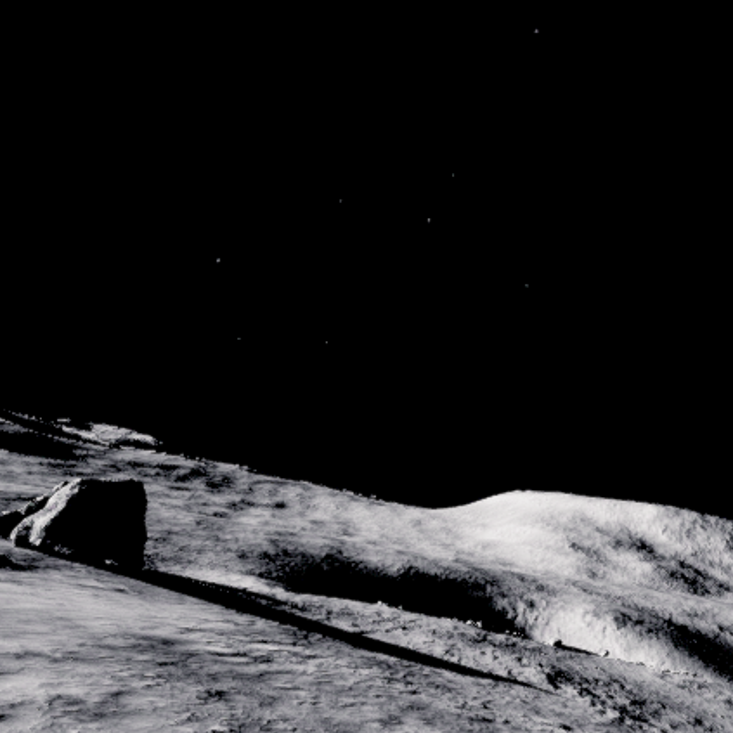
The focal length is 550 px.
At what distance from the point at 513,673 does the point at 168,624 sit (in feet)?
81.1

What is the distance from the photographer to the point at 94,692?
950 cm

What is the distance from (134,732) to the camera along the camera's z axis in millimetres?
7899

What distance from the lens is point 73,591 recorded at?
22.9 meters

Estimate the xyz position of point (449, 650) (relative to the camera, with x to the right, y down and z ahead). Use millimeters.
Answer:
(5665, 19748, 36898)

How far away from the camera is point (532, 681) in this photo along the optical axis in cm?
3335

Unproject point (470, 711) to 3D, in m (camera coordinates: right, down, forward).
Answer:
(3.15, 10.60, 16.28)

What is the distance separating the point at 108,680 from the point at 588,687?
35.1 meters

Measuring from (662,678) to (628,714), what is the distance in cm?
2092

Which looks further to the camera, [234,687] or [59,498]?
[59,498]

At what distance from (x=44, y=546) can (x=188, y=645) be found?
78.0 ft

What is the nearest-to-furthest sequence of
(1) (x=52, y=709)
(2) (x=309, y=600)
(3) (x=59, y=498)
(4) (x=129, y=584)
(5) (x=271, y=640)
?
(1) (x=52, y=709), (5) (x=271, y=640), (4) (x=129, y=584), (3) (x=59, y=498), (2) (x=309, y=600)

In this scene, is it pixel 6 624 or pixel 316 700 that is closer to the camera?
pixel 316 700

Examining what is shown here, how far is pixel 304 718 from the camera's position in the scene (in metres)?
10.7

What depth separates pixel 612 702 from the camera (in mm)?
32391

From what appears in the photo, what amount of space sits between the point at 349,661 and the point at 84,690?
45.9ft

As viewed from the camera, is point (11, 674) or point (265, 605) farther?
point (265, 605)

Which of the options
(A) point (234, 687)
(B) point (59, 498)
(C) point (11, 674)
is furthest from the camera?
(B) point (59, 498)

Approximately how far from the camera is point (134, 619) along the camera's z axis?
62.6 feet

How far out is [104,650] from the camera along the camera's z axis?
13.0 m

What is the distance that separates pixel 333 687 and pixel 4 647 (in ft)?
26.4

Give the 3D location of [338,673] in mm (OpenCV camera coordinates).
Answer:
(-903, 10036, 17316)

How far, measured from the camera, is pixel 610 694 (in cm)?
3494
